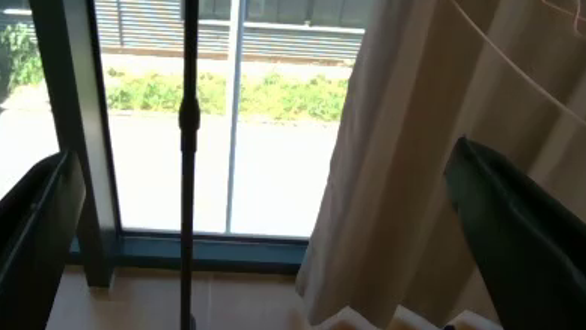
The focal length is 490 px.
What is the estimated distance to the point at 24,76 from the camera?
1.18m

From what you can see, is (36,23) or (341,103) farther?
(341,103)

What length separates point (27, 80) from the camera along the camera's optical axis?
119.0 cm

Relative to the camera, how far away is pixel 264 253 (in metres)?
1.59

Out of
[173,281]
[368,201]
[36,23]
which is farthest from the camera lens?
[173,281]

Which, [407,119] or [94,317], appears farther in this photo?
[94,317]

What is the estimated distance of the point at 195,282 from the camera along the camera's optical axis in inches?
59.48

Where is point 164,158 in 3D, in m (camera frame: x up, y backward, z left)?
(0.018, -1.410, 0.379)

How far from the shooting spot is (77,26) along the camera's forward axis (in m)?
1.00

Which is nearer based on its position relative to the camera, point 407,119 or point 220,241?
point 407,119

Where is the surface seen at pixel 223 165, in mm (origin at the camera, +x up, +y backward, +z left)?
(0, -1435, 208)

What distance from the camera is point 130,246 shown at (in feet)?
5.02

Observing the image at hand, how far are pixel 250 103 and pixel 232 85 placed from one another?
0.238 feet

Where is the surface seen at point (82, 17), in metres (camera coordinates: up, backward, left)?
(0.320, -1.016, 0.455)

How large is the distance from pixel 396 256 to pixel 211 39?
729mm

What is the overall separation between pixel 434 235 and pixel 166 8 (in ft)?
3.01

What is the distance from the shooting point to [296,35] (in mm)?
1189

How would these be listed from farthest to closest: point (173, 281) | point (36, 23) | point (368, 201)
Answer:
point (173, 281) → point (368, 201) → point (36, 23)

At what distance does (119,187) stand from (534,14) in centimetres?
114.1

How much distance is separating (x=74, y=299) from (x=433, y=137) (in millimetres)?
1107

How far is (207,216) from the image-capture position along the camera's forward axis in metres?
1.57

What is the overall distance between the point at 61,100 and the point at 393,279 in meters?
0.96

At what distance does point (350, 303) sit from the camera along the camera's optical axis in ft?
4.88
